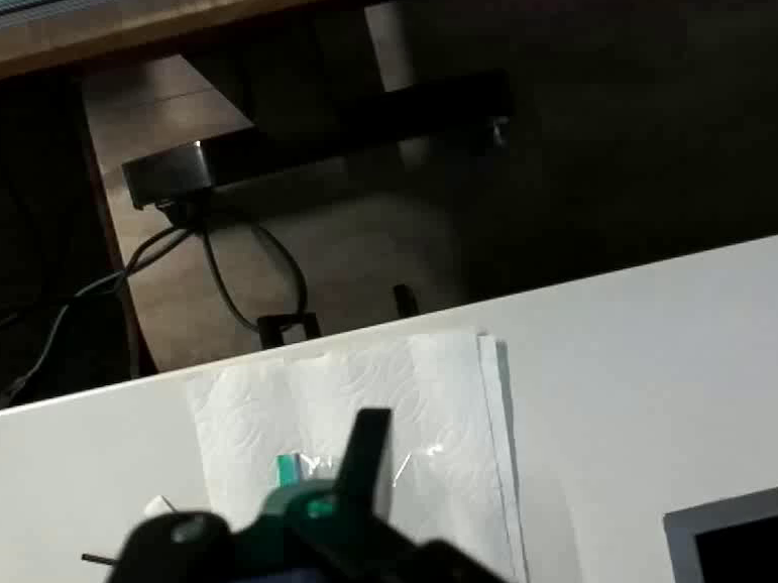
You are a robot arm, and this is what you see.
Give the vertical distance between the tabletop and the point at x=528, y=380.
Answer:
0.0 centimeters
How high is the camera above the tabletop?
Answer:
44.6 centimeters
